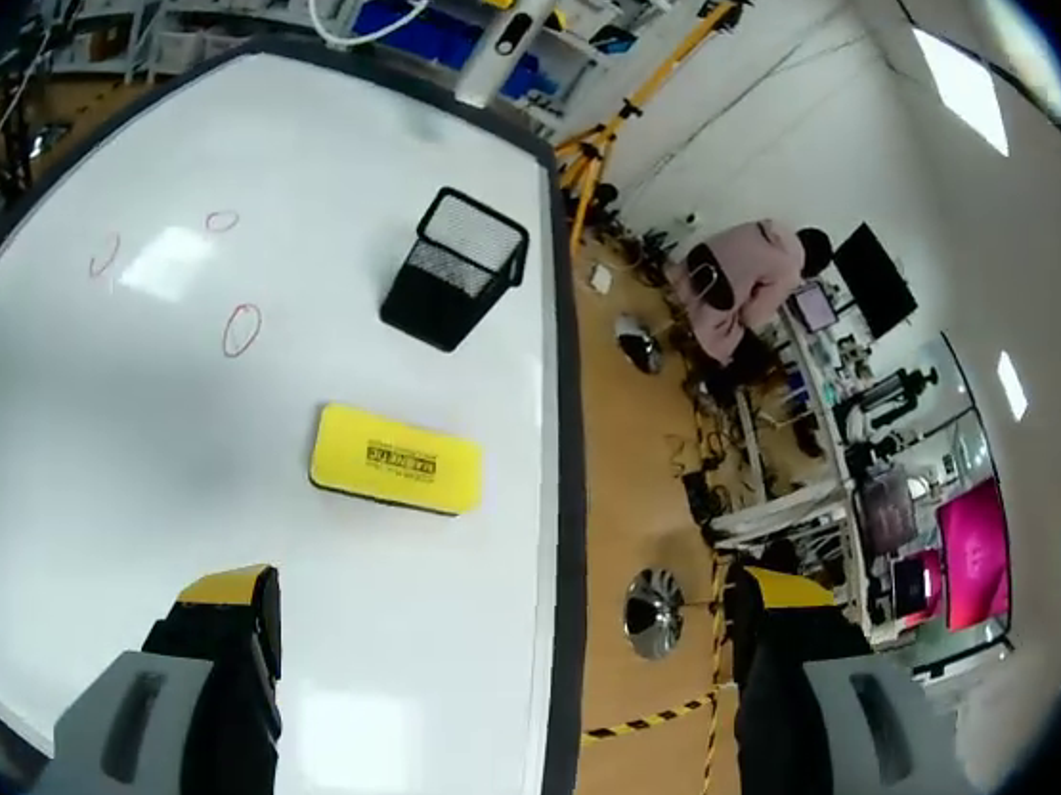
Centring the yellow eraser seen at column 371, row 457 horizontally in the frame: does it need to travel right or left? right
In the camera's frame, what displacement brings the basket seen at column 465, row 258 to where the yellow eraser seen at column 371, row 457 is? Give left/right, up/down and forward/back. (Unit: cm) Use signs: + is left and down and forward. (5.6, 12.4, -0.9)
Is the basket seen at column 465, row 258 skinnier than 10 centimetres? Yes.
